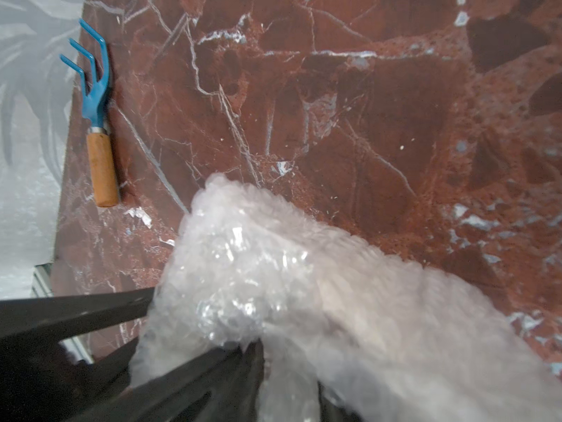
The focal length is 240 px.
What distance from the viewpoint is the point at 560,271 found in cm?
10.0

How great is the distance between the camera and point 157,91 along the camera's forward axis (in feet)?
0.81

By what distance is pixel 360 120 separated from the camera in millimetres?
142

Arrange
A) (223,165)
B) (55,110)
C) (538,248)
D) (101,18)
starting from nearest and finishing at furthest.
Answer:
1. (538,248)
2. (223,165)
3. (101,18)
4. (55,110)

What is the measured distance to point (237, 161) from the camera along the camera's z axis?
7.63 inches

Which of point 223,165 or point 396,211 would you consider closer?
point 396,211

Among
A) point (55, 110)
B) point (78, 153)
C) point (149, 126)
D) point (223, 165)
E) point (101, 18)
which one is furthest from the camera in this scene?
point (55, 110)

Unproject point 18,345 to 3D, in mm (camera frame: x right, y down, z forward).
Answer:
(-88, 42, 82)

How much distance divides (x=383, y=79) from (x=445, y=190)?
6.8cm

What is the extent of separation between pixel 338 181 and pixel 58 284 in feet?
1.63

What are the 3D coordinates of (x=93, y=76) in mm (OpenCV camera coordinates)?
(-235, -157, 304)

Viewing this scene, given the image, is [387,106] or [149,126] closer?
[387,106]

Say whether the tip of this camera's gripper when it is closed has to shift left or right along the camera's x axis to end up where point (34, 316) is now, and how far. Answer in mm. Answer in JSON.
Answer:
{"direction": "left", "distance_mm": 90}

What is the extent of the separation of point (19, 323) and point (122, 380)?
0.05 m

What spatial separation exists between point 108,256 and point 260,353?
1.018 feet

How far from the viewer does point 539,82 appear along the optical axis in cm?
10.2

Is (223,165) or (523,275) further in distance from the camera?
(223,165)

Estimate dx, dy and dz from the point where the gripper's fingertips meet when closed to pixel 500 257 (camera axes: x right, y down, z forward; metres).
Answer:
(0.102, -0.030, 0.015)

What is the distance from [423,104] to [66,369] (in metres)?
0.20

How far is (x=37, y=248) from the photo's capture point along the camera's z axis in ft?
1.46

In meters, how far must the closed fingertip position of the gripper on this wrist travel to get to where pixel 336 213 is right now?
0.08

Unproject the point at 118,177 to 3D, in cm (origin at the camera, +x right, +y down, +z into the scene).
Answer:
(-19.5, -3.7, 29.1)

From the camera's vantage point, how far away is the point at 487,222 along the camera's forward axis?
112 mm

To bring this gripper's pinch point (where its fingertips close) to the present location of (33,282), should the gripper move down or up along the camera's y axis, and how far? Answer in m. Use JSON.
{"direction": "down", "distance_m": 0.076}

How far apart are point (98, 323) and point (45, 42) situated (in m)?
0.46

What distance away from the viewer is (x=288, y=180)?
0.556 ft

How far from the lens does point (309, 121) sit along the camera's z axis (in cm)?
16.0
